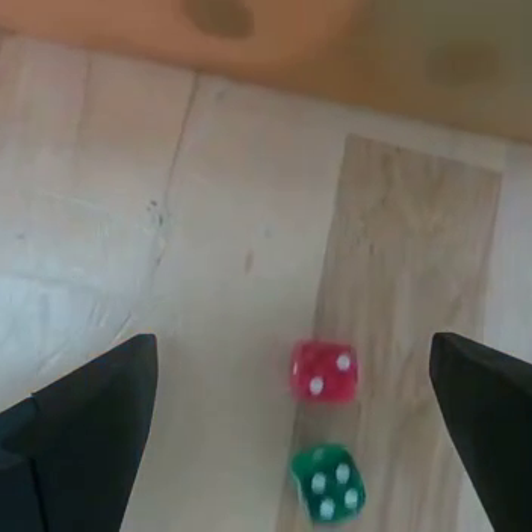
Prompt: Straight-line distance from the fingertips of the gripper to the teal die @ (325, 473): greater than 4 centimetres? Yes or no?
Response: no

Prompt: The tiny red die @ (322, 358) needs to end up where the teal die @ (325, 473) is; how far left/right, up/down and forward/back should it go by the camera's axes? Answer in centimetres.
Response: right: 0.0 centimetres, down: 2.5 centimetres, back: 0.3 centimetres

